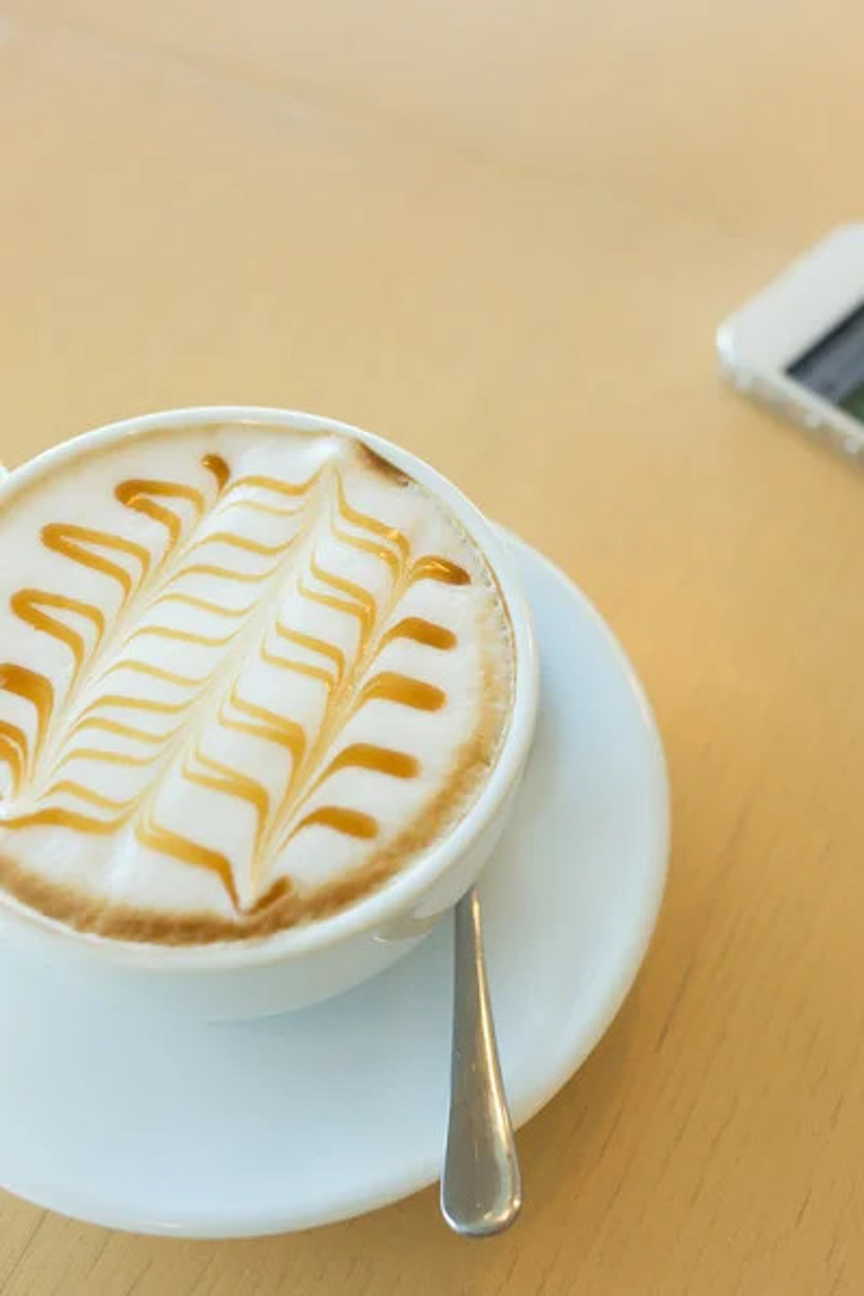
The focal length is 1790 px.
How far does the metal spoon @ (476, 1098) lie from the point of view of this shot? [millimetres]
333
